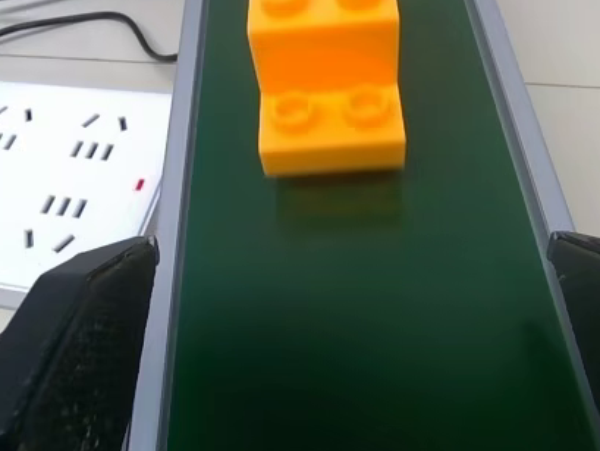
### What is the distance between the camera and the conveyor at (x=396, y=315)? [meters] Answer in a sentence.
The distance from the camera to the conveyor at (x=396, y=315) is 0.116 m.

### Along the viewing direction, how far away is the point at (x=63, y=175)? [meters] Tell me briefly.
The depth at the point at (x=63, y=175) is 0.211 m.

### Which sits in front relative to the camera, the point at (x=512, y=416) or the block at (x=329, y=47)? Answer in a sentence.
Comparing the point at (x=512, y=416) with the block at (x=329, y=47), the nearer to the camera is the point at (x=512, y=416).

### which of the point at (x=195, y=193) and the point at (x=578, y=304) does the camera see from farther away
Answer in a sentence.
As for the point at (x=195, y=193) and the point at (x=578, y=304), the farther away is the point at (x=195, y=193).

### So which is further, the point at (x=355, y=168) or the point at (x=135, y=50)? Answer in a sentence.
Between the point at (x=135, y=50) and the point at (x=355, y=168), the one that lies farther from the camera is the point at (x=135, y=50).

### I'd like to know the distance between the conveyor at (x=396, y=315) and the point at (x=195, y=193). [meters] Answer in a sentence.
The conveyor at (x=396, y=315) and the point at (x=195, y=193) are 0.057 m apart.

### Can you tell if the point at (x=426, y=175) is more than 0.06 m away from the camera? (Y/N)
Y

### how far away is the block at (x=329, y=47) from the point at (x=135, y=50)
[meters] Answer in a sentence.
Taking depth into account, the point at (x=135, y=50) and the block at (x=329, y=47) are 0.189 m apart.

